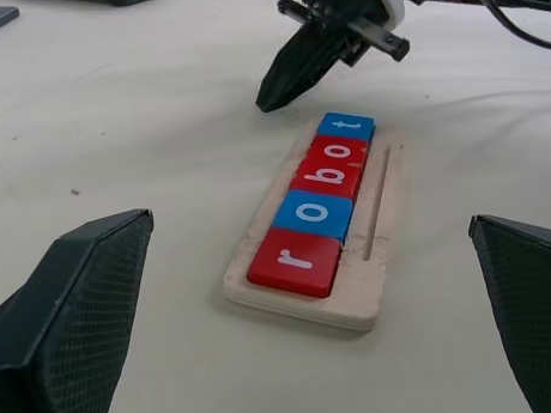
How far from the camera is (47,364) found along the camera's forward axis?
0.194ft

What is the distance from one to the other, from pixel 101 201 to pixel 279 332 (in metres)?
0.125

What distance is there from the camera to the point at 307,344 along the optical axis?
179mm

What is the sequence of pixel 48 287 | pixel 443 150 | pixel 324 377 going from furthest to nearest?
1. pixel 443 150
2. pixel 324 377
3. pixel 48 287

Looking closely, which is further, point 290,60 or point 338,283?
point 290,60

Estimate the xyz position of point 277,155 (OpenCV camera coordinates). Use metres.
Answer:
(0.001, -0.031, 0.289)

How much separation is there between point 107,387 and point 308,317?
11.7 cm

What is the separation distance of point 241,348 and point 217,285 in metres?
0.034

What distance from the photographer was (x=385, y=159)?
28.3 cm

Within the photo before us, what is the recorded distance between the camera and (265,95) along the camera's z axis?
0.336 m

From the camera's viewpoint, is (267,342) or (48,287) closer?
(48,287)

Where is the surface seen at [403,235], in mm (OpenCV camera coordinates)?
(62, 14, 228)

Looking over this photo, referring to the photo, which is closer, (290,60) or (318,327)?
(318,327)

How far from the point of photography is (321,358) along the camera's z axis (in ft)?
0.568

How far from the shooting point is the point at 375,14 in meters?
0.317

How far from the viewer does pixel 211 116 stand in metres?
0.329

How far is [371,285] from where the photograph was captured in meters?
0.194

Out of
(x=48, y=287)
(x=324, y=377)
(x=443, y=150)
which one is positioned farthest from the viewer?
(x=443, y=150)

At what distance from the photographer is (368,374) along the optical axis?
6.58 inches

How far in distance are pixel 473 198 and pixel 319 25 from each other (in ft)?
0.521

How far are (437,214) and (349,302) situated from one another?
83 mm

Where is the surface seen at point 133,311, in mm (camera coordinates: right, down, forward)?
(-27, 21, 92)

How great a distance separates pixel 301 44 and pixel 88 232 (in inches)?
11.00
